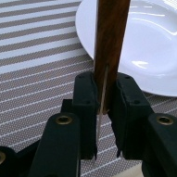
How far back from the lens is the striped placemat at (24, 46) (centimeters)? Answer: 26.7 centimeters from the camera.
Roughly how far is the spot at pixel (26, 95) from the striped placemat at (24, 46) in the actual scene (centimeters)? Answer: Roughly 7.5 centimeters.
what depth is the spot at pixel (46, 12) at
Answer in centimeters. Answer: About 31.0 centimeters.
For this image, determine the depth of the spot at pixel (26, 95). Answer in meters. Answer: 0.230 meters, roughly.
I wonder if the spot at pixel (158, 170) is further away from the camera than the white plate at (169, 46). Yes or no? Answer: No
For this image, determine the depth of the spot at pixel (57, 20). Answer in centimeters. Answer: 30.3 centimeters, roughly.
